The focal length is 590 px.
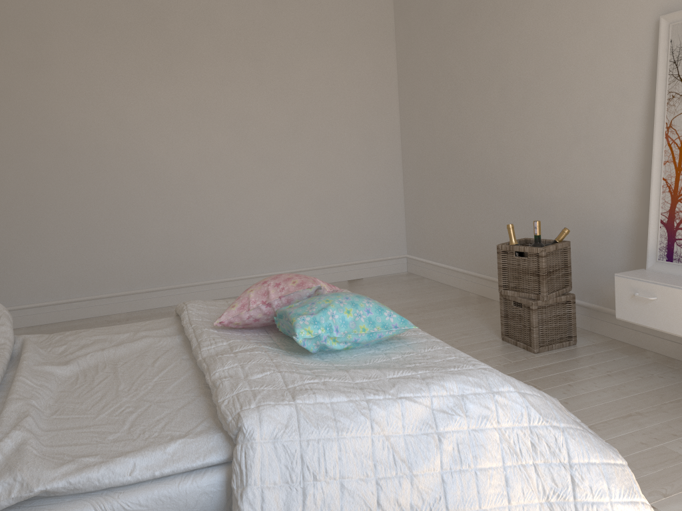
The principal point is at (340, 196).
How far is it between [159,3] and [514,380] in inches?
154

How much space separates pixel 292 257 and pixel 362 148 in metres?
1.11

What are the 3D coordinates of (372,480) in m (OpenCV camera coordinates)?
(0.07, 0.58, 1.21)

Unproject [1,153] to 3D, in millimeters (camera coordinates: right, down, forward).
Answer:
(-2328, -295, 4031)

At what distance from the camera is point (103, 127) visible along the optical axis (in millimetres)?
4267

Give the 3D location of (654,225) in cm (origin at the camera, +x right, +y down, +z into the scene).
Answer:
(144, 14, 269)

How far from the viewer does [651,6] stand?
2766mm

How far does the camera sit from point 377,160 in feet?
16.7

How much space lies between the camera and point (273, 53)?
4719mm

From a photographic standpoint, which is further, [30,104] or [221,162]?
[221,162]

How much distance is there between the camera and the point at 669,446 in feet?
6.57

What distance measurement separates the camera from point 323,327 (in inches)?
63.5

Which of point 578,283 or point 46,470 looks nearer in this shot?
point 46,470

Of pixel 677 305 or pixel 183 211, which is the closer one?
pixel 677 305

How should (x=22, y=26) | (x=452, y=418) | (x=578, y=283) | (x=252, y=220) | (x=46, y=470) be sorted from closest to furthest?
(x=46, y=470), (x=452, y=418), (x=578, y=283), (x=22, y=26), (x=252, y=220)

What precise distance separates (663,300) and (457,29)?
8.13ft

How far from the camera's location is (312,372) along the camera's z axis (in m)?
1.41

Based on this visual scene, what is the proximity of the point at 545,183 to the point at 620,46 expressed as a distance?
902 millimetres

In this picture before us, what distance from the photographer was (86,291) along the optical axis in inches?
168

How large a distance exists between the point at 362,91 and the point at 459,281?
1795 mm

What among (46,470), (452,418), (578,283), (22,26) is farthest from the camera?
(22,26)

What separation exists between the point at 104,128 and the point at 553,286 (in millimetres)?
3222

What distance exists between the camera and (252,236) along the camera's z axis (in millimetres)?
4709
